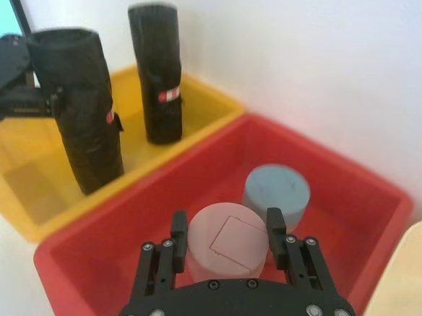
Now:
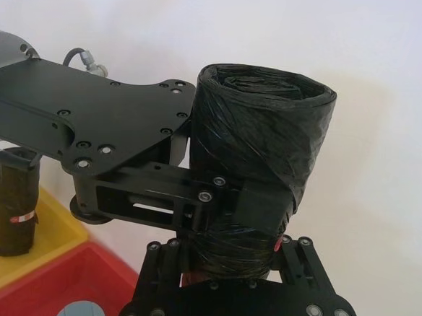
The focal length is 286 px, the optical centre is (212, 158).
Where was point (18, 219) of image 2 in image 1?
[166, 96]
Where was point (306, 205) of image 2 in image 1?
out of view
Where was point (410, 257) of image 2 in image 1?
out of view
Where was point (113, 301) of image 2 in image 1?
hidden
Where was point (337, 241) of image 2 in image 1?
out of view
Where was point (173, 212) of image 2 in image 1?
on the gripper
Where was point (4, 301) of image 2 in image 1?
[178, 172]
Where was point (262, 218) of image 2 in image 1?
on the gripper
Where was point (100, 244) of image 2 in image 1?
[261, 117]
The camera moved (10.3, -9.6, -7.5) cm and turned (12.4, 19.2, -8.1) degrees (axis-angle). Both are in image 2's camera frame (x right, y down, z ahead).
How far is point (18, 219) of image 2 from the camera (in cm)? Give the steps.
Match in image 1: (166, 96)
Lens distortion: small
Without the rotation = (166, 96) rotated by (-12.4, -19.2, 8.1) degrees = (67, 142)
Shift in y = 142 - 219 = -77 px
Pixels from centre = 142 - 158 = -16 px
Depth = (focal length * move down - pixels from centre * move ahead) / shift = (286 * (-9.6) - (-16) * (-7.5)) / (-77) = (-2745.6 - 120) / (-77) = -2865.6 / (-77) = 37.2 cm
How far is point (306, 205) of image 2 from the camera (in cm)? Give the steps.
Match in image 1: out of view, so can't triangulate
Depth by eye: about 24.1 cm
